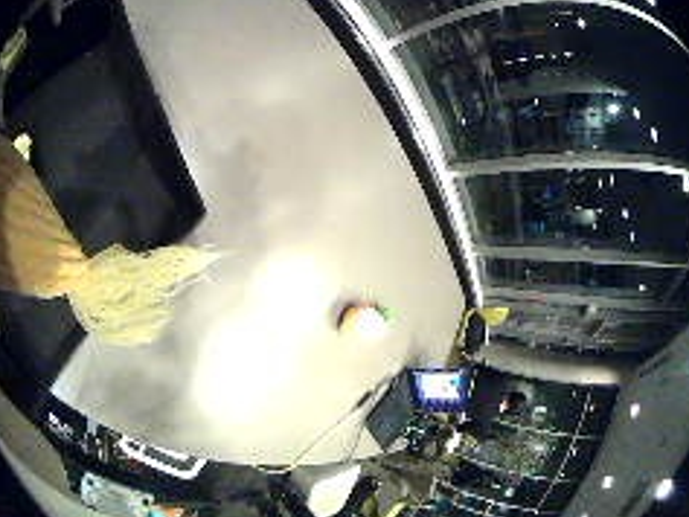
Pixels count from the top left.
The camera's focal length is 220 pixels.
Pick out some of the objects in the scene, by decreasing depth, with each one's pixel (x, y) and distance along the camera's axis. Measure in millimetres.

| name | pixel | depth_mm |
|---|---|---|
| computer monitor | [434, 390] | 724 |
| small round colorful object | [370, 320] | 456 |

